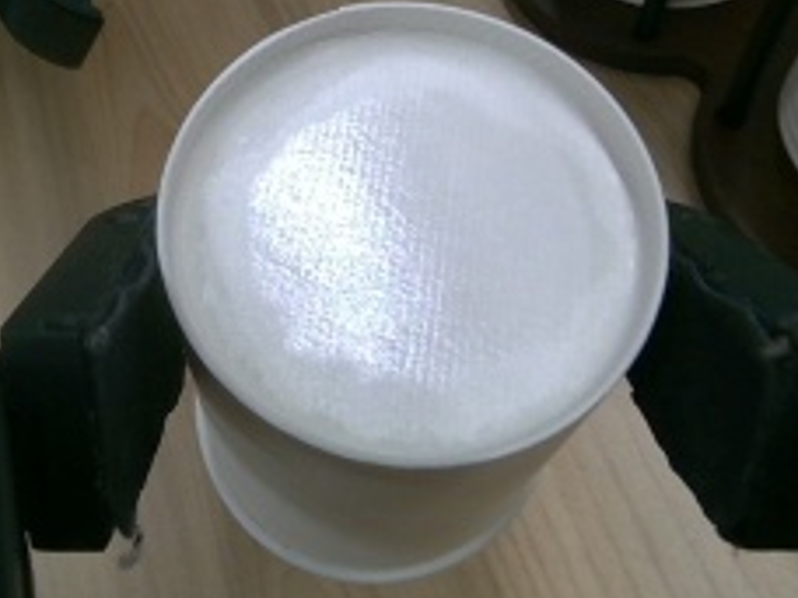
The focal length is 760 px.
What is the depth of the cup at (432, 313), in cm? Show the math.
True size ≈ 5.3 cm
Edges: (183, 119), (574, 425)
Size in pixels = √((574 - 183)² + (425 - 119)²) = 497 px
Depth = focal length · true size / size in pixels = 760 · 5.3 / 497 = 8.1 cm
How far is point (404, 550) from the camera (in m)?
0.095
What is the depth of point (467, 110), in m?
0.090
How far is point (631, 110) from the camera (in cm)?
23.6
